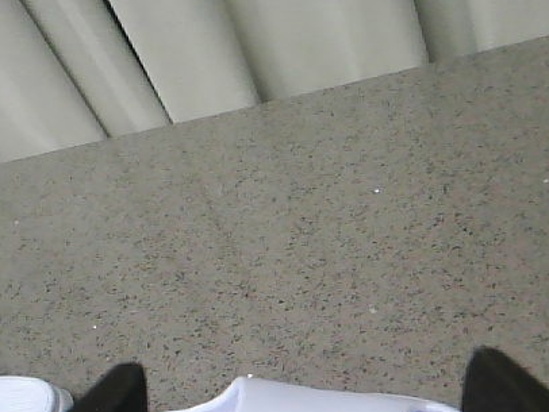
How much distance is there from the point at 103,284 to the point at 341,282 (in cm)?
19.4

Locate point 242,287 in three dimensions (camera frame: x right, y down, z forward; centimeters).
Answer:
(-2.2, 5.6, 45.5)

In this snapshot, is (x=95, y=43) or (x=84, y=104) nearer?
(x=95, y=43)

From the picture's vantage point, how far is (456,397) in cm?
33.4

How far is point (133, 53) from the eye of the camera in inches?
25.48

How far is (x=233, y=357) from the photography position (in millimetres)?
408

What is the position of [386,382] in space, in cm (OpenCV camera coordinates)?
(6.1, 9.6, 35.6)

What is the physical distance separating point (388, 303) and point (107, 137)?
42.1 cm

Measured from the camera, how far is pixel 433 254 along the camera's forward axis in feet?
1.37

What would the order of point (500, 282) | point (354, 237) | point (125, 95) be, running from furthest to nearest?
point (125, 95) → point (354, 237) → point (500, 282)

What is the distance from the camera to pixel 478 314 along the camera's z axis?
0.37 metres

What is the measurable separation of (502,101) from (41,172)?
0.46 m

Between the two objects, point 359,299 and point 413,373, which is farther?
point 359,299

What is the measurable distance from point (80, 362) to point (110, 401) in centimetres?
37.8

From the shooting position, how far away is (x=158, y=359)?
428 mm

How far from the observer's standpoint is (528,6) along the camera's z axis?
22.22 inches

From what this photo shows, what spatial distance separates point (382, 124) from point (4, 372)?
13.53 inches

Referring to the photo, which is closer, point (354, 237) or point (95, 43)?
point (354, 237)

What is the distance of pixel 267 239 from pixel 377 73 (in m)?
0.23

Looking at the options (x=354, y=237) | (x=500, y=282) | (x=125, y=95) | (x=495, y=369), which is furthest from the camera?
(x=125, y=95)

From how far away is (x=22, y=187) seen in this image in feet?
2.26

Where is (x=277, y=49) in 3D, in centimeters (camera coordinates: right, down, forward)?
(0.4, -15.1, 64.3)

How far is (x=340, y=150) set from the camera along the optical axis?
54.7 cm
